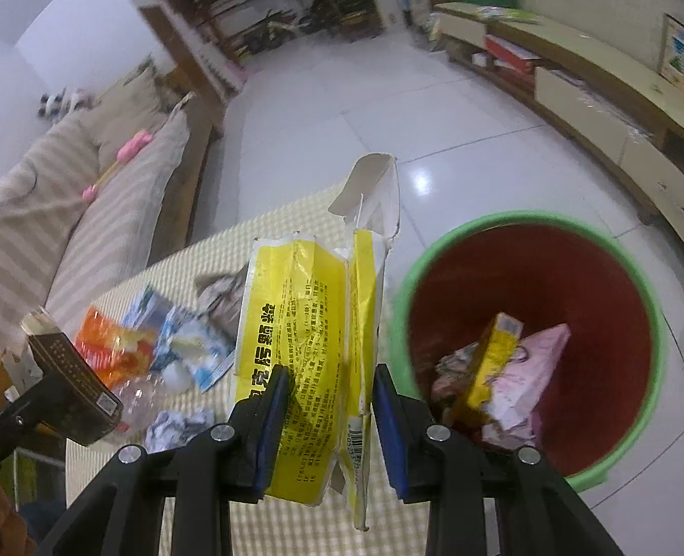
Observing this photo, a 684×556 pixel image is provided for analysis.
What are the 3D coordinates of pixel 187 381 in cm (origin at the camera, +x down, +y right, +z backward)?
(10.5, -15.8, -27.8)

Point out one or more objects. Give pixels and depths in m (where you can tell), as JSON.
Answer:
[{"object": "flattened yellow box", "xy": [303, 353], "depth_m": 0.114}, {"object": "white paper ball", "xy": [177, 423], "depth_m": 0.218}, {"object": "green-rimmed red bin", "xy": [626, 272]}, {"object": "striped sofa", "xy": [50, 221]}]

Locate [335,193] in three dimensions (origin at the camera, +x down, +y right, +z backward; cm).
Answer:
(-10.5, -0.7, -37.6)

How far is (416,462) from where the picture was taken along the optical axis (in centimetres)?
6.7

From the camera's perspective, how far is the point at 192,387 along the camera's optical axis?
28.2 centimetres

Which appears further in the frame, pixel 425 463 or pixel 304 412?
pixel 304 412

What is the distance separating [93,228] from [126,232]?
0.334 meters

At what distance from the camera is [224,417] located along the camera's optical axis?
254 millimetres

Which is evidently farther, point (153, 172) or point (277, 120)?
point (277, 120)

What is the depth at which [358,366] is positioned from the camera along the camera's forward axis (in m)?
0.106

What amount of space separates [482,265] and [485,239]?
1.44 inches

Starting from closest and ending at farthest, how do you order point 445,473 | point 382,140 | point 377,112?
1. point 445,473
2. point 382,140
3. point 377,112

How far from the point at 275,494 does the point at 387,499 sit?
0.401ft

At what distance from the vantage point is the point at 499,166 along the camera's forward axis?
0.912m

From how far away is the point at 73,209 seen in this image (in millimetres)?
954

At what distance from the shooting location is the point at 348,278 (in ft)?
0.398

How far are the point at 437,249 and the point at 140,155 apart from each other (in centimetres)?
135.0

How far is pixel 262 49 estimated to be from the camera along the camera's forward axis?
10.572 feet
